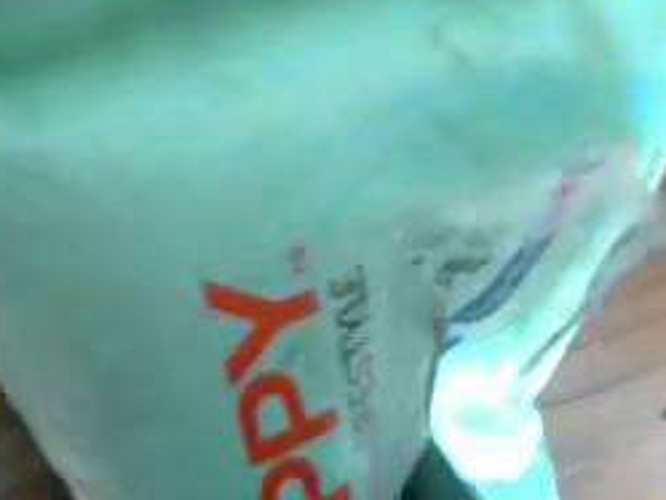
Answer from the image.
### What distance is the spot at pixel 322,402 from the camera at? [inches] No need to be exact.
Maybe 3 in.

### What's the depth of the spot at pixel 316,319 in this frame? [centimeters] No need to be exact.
Maybe 7 cm.

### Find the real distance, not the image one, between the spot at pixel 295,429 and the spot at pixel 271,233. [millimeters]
I'd say 16 mm.

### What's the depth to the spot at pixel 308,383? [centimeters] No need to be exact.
Roughly 7 cm.

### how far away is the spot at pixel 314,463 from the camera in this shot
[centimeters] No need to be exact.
Somewhere near 7 cm.

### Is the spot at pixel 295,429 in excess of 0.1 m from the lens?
no

